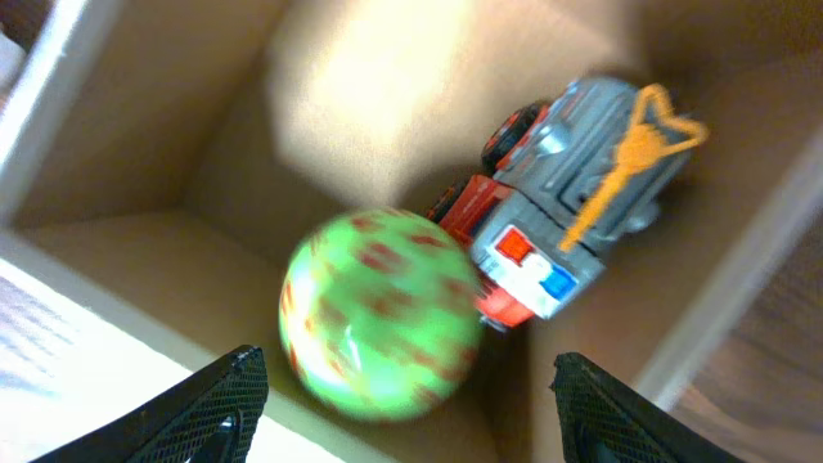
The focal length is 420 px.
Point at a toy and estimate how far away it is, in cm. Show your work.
Position in the image: (584, 154)
Endpoints: (479, 269), (663, 89)
Apparent size = sqrt((663 - 479)**2 + (269 - 89)**2) = 257 px
Actual size ~ 8.0 cm
Depth = focal length * actual size / apparent size = 420 * 8.0 / 257 = 13.1 cm
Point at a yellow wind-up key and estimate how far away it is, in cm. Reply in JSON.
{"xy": [641, 149], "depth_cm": 12.7}
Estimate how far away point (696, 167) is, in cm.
14.4
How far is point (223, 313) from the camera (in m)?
0.146
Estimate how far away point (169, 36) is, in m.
0.130
